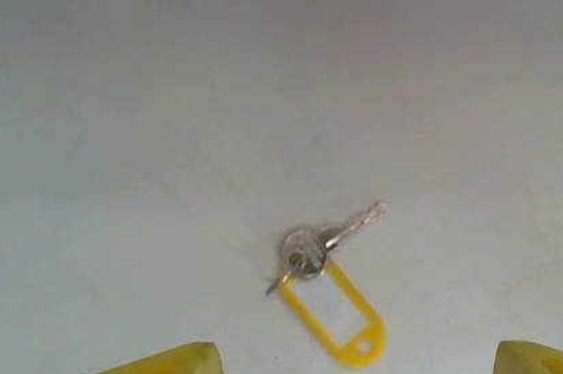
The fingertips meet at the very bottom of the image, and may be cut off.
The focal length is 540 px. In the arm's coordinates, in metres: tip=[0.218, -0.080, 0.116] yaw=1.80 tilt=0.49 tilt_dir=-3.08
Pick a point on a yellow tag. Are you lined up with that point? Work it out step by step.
Yellow tag: at (365, 347)
Where the gripper would land: (333, 277)
Gap right in the image ≈ 0.011 m
Gap up in the image ≈ -0.026 m
Image right, in the arm's axes = (cos(yaw), sin(yaw)) = (cos(1.80), sin(1.80)) = (-0.227, 0.974)
Image up, in the arm's axes = (-sin(yaw), cos(yaw)) = (-0.974, -0.227)
Move = gap right * image right + gap up * image up = 0.011 * (-0.227, 0.974) + (-0.026) * (-0.974, -0.227) = (0.023, 0.017) m
Goal = tip + move = (0.218, -0.080) + (0.023, 0.017) = (0.241, -0.063) m
Distance to move = sqrt(0.023^2 + 0.017^2) = 0.029 m
Lined up (within 0.02 m)? 0.029 >= 0.02, so no
